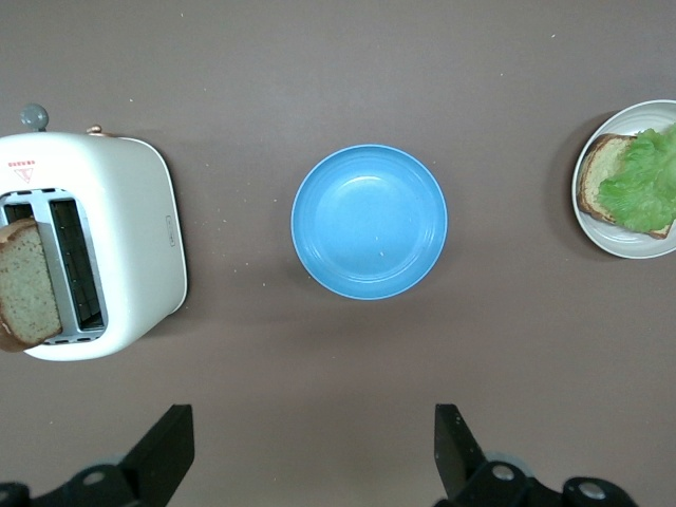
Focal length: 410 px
From the gripper, is the blue plate near column 370, row 219 toward the left or right edge of the image? Answer: right
Would reaching the toaster require the gripper fingertips to move farther than 20 in in a straight line? Write 1 for yes and 0 for no. Answer: 0
Would the gripper fingertips overshoot the blue plate near column 370, row 219 given a forward move of 7 in? Write 1 for yes and 0 for no. Answer: 0
Which vertical image direction gets the gripper lined up with the blue plate near column 370, row 219? Answer: up
